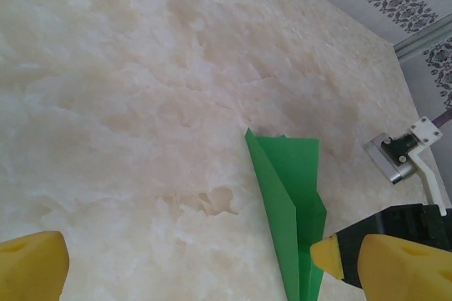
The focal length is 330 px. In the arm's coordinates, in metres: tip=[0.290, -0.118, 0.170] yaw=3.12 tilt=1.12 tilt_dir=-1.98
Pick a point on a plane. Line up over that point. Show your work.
Plane: pixel (290, 203)
Going straight down, the gripper lands at: (57, 285)
Offset right in the picture ~ 0.174 m
Offset up in the picture ~ 0.076 m
Picture right, in the arm's axes = (cos(yaw), sin(yaw)) = (cos(3.12), sin(3.12)) = (-1.000, 0.022)
Picture up, in the arm's axes = (-sin(yaw), cos(yaw)) = (-0.022, -1.000)
Move = offset right * picture right + offset up * picture up = 0.174 * (-1.000, 0.022) + 0.076 * (-0.022, -1.000) = (-0.176, -0.072) m
Target = tip + move = (0.290, -0.118) + (-0.176, -0.072) = (0.114, -0.190) m
Distance to move = sqrt((-0.176)**2 + (-0.072)**2) = 0.190 m
Already lined up (within 0.02 m)? 0.190 >= 0.02, so no
